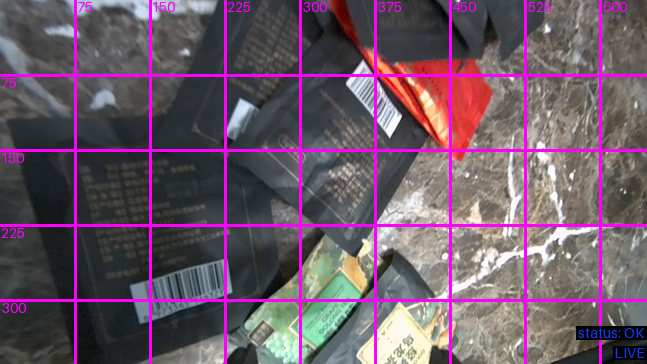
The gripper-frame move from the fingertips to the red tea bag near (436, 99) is 4.6 cm right, 7.0 cm up and 9.3 cm forward.
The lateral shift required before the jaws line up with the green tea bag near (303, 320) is 2.3 cm left.
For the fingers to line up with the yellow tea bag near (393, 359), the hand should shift 2.6 cm right.
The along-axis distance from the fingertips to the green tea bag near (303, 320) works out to 3.8 cm.
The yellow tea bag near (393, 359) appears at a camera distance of 16.3 cm.
